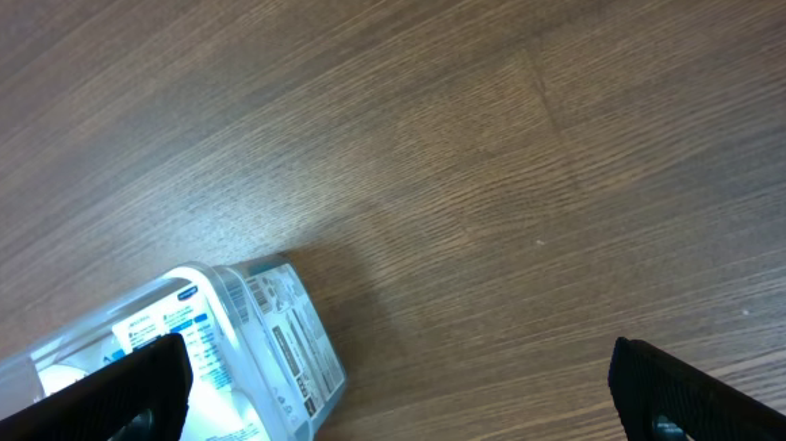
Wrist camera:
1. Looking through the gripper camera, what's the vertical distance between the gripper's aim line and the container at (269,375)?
down by 4.6 in
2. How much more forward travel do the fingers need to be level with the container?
approximately 4.1 in
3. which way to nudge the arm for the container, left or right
left
